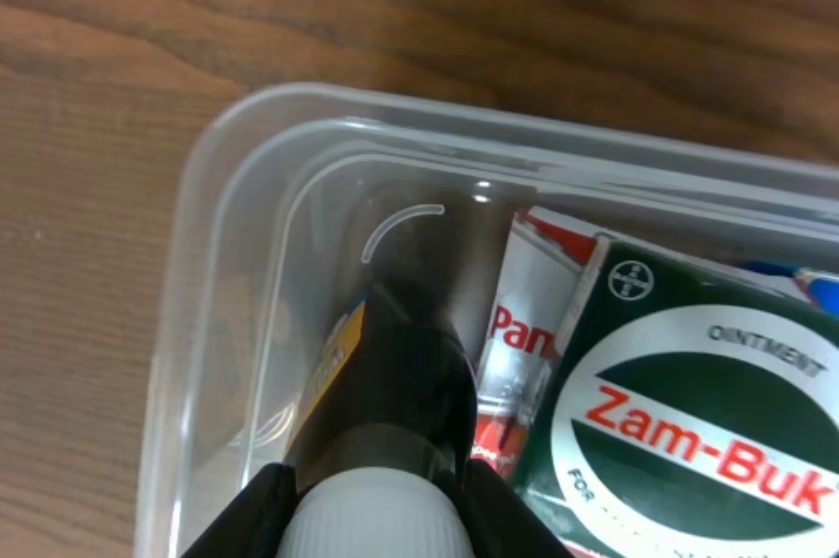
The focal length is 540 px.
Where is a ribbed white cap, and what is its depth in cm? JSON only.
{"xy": [376, 542], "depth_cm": 7.0}
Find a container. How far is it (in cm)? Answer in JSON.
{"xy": [316, 151], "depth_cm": 16.9}
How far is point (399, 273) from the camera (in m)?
0.172
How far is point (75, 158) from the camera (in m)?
0.182
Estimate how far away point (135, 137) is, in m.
0.178
